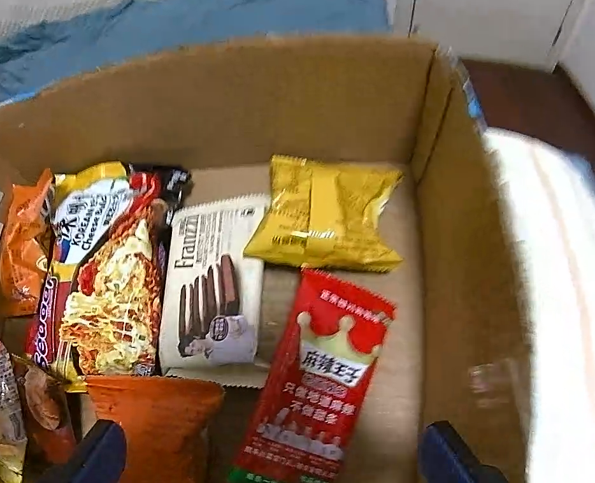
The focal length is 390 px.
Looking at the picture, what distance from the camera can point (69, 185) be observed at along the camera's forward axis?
268 millimetres

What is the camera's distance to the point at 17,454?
163mm

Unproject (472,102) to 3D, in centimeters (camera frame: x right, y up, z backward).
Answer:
(7.8, 6.5, -15.8)

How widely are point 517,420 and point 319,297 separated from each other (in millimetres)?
123

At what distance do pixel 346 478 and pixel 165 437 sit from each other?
4.01 inches

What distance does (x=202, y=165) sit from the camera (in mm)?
283

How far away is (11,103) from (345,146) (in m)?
0.236

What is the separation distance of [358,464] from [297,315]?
0.301ft

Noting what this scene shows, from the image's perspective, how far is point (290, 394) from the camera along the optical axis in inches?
7.45

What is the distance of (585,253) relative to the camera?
237mm

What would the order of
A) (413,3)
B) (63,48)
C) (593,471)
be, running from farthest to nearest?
(413,3) → (63,48) → (593,471)

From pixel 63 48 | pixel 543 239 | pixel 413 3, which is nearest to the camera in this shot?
pixel 543 239

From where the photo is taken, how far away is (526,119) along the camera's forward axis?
1411 mm

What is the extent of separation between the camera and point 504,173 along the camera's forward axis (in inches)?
10.67

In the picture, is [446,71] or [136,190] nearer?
[446,71]

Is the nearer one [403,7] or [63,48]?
[63,48]

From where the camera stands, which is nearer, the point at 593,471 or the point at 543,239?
the point at 593,471

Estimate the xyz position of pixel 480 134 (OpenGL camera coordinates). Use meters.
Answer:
(0.079, 0.049, -0.155)

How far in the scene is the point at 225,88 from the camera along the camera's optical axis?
0.221 meters

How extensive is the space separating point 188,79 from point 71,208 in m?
0.124

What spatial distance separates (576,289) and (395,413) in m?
0.155

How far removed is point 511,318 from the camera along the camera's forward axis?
12.7cm

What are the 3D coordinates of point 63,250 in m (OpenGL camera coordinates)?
(-0.151, 0.000, -0.224)
